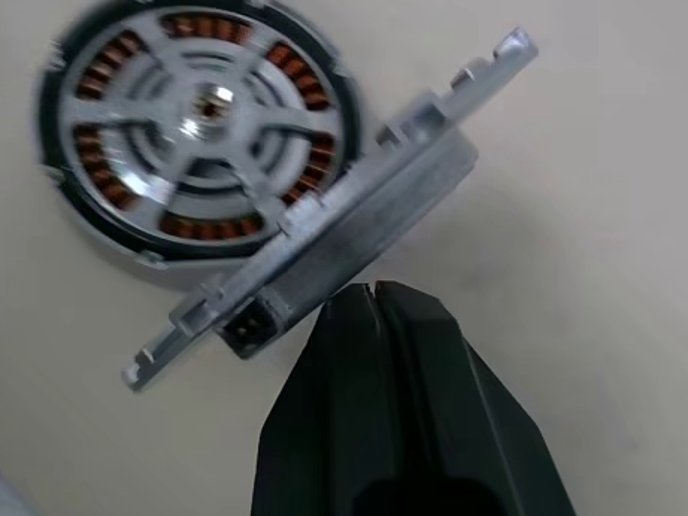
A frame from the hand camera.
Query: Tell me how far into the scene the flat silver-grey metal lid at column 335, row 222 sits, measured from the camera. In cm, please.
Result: 9.4cm.
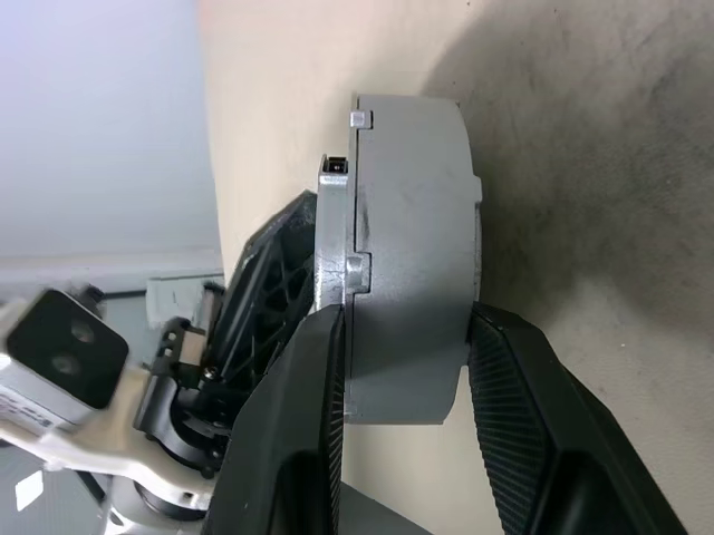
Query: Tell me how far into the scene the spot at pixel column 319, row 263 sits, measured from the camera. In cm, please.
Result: 9.6cm.
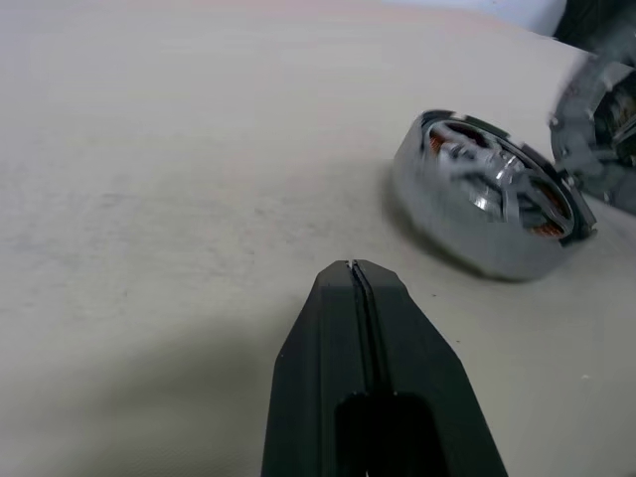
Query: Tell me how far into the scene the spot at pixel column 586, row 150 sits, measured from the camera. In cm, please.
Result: 17.2cm.
